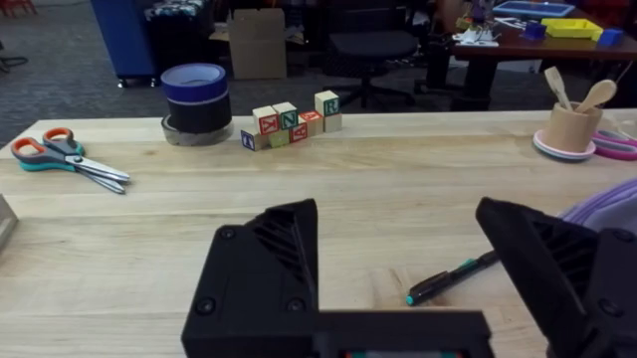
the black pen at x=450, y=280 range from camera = 34.9 centimeters.
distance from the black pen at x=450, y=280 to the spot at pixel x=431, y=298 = 2.6 centimeters.
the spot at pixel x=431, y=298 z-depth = 34.2 centimeters.
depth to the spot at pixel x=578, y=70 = 310.8 centimeters.
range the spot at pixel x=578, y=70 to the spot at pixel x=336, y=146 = 349.4 centimeters.
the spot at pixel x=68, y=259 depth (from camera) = 38.9 centimeters.
